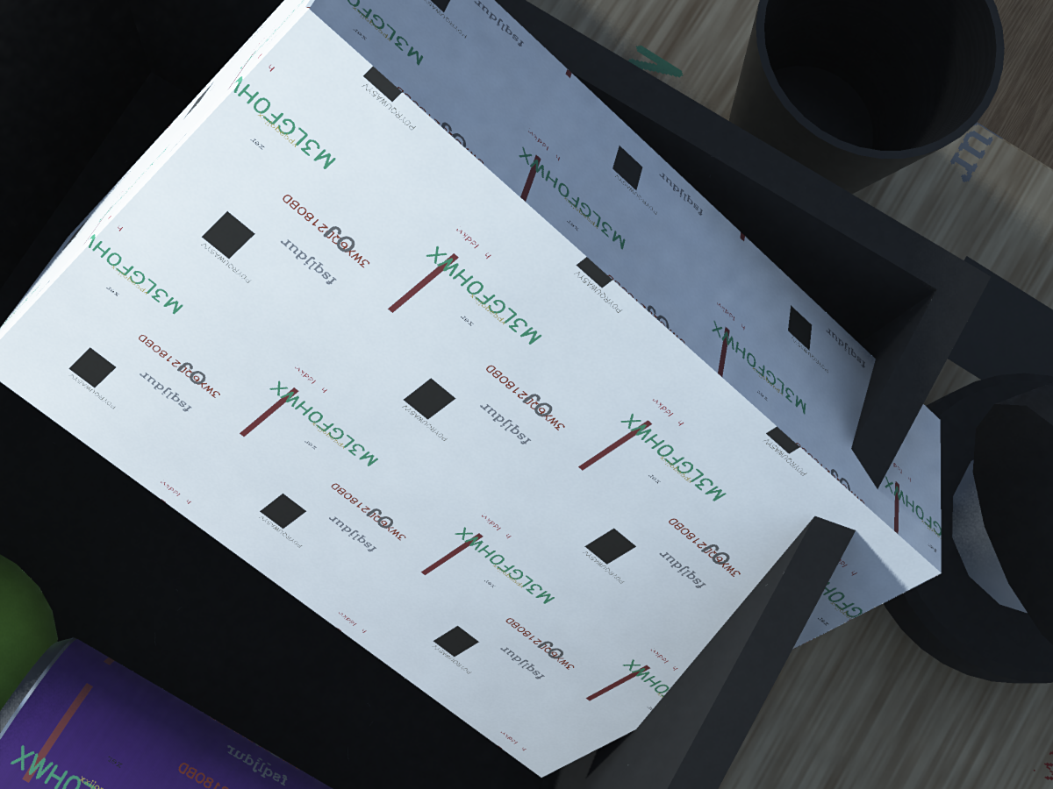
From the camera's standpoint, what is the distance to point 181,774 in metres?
0.472

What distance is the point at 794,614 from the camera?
401mm

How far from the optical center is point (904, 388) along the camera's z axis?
41.5cm

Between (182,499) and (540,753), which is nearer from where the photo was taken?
(182,499)

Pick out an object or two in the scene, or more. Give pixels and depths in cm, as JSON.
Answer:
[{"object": "box", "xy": [467, 371], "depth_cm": 39.8}]

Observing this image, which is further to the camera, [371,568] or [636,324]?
[371,568]

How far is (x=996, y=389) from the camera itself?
613 mm

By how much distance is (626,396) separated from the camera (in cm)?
39.3

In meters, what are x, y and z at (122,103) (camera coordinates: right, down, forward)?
(-0.160, -0.115, 0.623)

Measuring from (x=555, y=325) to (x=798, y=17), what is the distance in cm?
29.3

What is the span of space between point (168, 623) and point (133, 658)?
1.8cm

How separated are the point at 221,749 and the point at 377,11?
9.55 inches

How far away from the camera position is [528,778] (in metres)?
0.598

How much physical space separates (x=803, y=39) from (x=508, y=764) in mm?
314

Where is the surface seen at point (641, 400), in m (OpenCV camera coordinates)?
(0.029, 0.001, 0.392)

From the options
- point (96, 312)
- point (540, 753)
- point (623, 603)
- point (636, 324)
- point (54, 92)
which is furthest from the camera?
point (54, 92)

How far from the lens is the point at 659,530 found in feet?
1.379

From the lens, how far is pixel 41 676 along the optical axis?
0.472 metres
